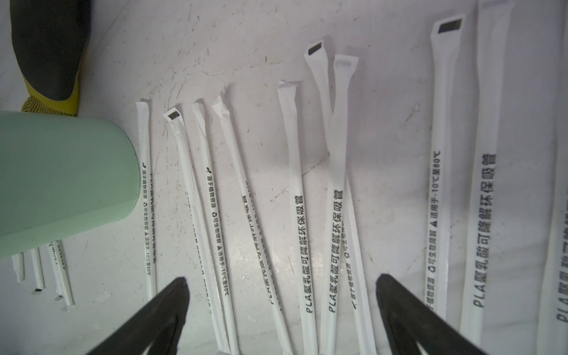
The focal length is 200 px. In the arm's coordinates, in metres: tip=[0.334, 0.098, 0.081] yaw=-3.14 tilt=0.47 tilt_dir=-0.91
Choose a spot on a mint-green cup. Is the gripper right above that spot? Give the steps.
Mint-green cup: pixel (69, 170)
Going straight down, the gripper lands at: (305, 236)
Gap right in the picture ≈ -0.175 m
Gap up in the picture ≈ 0.046 m
Picture right, in the arm's axes = (cos(yaw), sin(yaw)) = (cos(-3.14), sin(-3.14)) = (-1.000, -0.002)
Picture up, in the arm's axes = (-sin(yaw), cos(yaw)) = (0.002, -1.000)
Move = gap right × picture right + gap up × picture up = -0.175 × (-1.000, -0.002) + 0.046 × (0.002, -1.000) = (0.175, -0.046) m
Goal = tip + move = (0.334, 0.098) + (0.175, -0.046) = (0.509, 0.052) m
Length of the move = √(0.175² + (-0.046)²) = 0.181 m
Lined up (within 0.02 m)? 0.181 ≥ 0.02, so no
